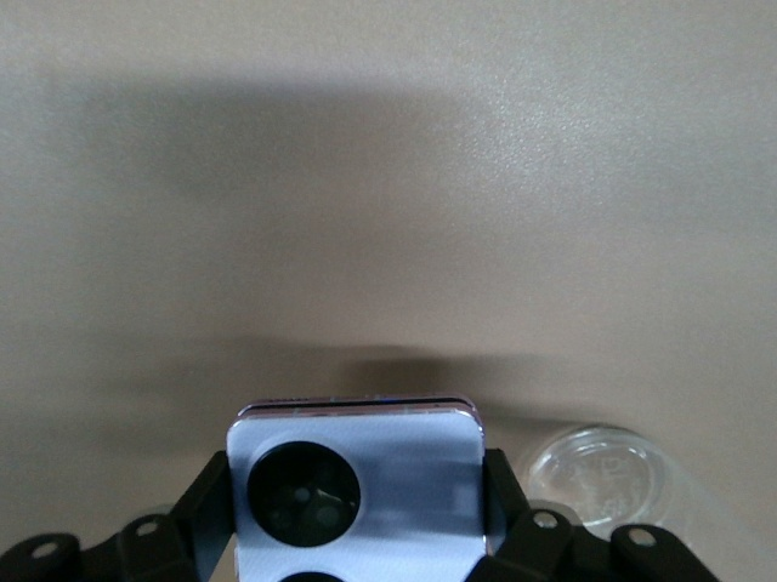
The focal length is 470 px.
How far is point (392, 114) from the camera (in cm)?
15.1
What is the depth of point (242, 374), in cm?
18.1
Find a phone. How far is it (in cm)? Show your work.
Location: (357, 490)
Endpoints: (234, 490), (483, 487)
Span in the image = √((483 - 234)² + (490 - 487)²) = 249 px
Physical span ≈ 7.3 cm
Depth = focal length × physical span / span in the image = 470 × 7.3 / 249 = 13.8 cm
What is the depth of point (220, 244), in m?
0.165
